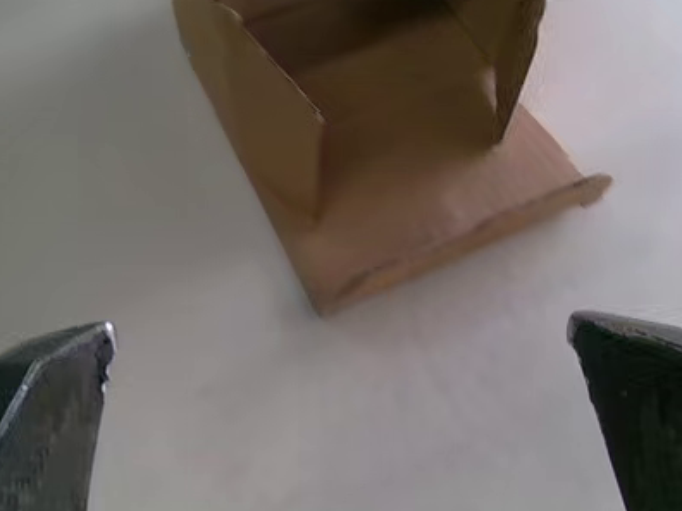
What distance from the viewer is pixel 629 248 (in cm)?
20.2

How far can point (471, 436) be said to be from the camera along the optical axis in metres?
0.17

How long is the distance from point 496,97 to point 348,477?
138 mm

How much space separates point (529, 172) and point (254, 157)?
0.287ft

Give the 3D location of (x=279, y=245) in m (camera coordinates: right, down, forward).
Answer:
(-0.018, -0.003, 0.199)

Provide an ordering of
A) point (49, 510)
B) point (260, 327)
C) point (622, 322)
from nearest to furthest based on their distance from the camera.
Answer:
point (49, 510), point (622, 322), point (260, 327)

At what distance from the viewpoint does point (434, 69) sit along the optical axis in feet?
0.78

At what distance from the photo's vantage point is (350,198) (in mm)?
212

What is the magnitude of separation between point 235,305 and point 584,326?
0.11m

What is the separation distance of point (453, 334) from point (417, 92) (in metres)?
0.09

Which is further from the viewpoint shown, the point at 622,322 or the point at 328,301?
the point at 328,301

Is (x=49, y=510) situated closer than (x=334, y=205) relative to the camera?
Yes

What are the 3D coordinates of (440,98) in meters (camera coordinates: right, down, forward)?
(0.033, -0.053, 0.233)

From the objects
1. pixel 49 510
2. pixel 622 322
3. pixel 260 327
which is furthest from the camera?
pixel 260 327

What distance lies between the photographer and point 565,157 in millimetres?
218

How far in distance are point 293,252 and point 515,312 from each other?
65 mm

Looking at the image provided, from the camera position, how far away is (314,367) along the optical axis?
0.584ft

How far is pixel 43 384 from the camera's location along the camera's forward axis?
72 millimetres

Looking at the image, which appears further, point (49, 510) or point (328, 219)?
point (328, 219)

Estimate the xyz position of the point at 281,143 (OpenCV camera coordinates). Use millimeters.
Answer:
(-17, -31, 191)

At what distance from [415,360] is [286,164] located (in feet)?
0.22

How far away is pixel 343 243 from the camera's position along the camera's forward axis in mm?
204

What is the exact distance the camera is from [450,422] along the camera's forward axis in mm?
168
